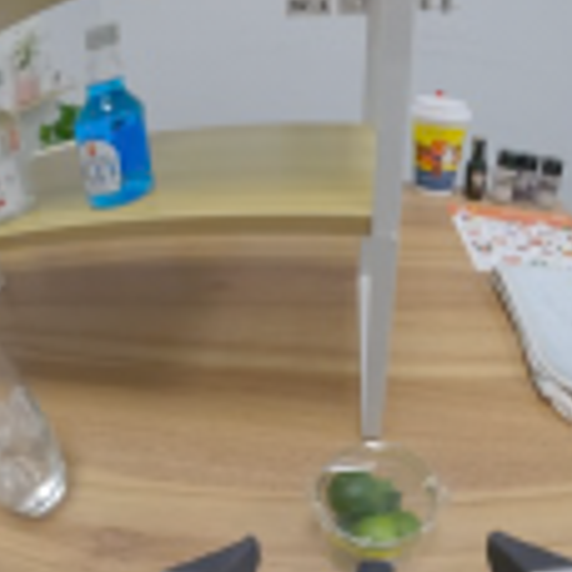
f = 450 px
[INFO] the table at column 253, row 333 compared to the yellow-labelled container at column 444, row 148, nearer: The table
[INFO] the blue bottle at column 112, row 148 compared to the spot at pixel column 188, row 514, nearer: The blue bottle at column 112, row 148
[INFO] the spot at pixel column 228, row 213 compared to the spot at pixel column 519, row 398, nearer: The spot at pixel column 228, row 213
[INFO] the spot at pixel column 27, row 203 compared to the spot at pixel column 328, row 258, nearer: The spot at pixel column 27, row 203
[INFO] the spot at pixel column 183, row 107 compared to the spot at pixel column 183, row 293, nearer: The spot at pixel column 183, row 293
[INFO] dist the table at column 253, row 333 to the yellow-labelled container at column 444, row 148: 39 cm
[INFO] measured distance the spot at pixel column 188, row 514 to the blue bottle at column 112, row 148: 21 cm
